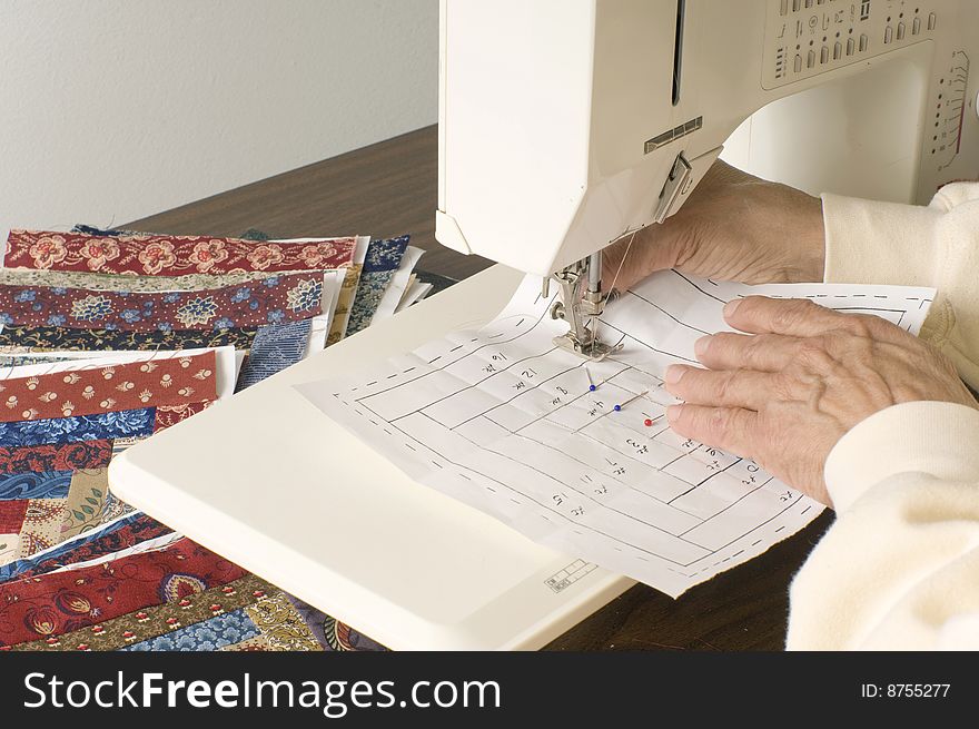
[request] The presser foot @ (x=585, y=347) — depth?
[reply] The presser foot @ (x=585, y=347) sits about 0.766 m away.
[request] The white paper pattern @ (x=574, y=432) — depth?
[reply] The white paper pattern @ (x=574, y=432) sits about 0.710 m away.
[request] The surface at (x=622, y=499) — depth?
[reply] The surface at (x=622, y=499) sits about 0.674 m away.
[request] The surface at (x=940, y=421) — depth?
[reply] The surface at (x=940, y=421) sits about 0.655 m away.
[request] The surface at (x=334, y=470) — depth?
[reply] The surface at (x=334, y=470) sits about 0.702 m away.
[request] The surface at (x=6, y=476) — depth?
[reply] The surface at (x=6, y=476) sits about 0.814 m away.
